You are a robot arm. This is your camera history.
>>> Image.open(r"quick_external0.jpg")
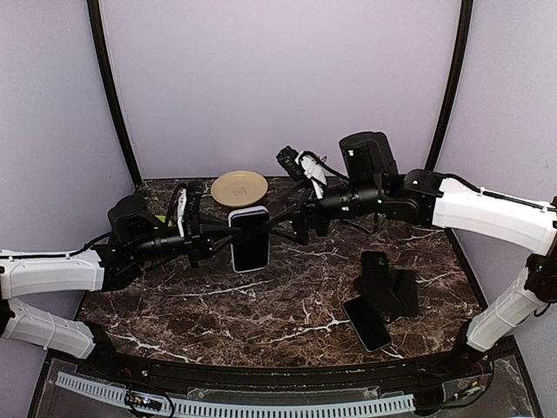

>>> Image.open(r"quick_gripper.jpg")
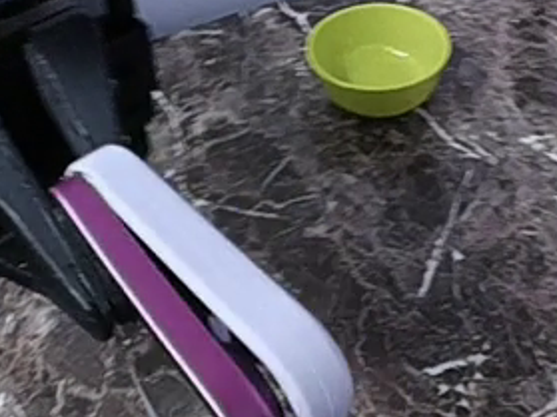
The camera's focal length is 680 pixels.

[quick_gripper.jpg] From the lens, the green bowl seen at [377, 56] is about 22.5 in away.
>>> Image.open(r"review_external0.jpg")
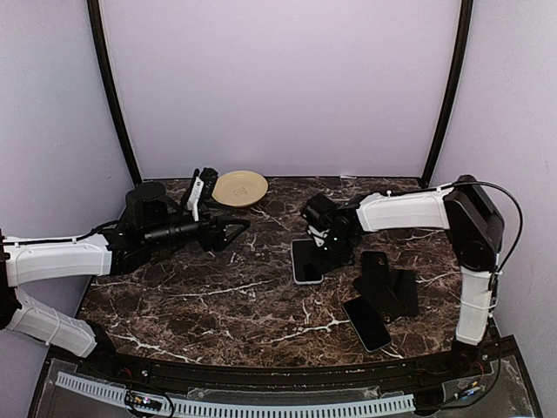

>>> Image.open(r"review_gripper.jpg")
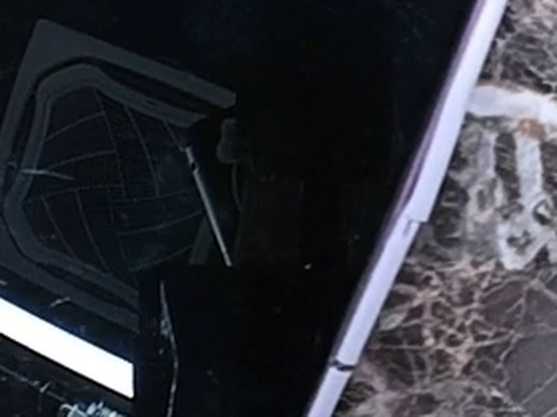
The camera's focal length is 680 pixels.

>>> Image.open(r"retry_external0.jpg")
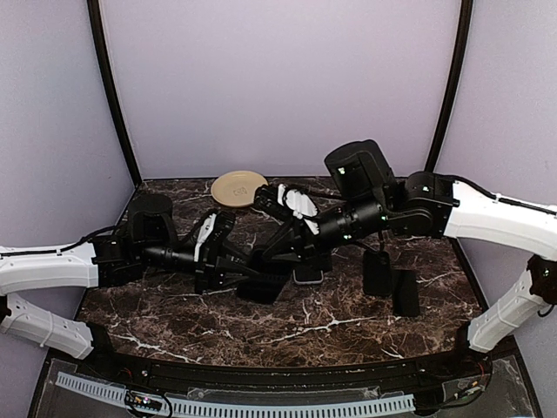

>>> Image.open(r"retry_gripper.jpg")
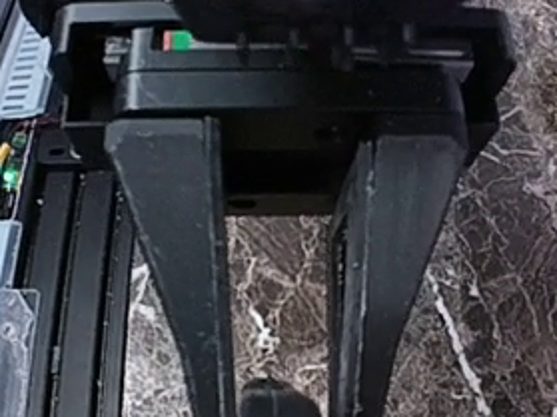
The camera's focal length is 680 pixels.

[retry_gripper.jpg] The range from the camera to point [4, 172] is 18.5 in.
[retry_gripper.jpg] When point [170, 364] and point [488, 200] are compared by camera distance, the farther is point [488, 200].
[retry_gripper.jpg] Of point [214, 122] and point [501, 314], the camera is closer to point [214, 122].
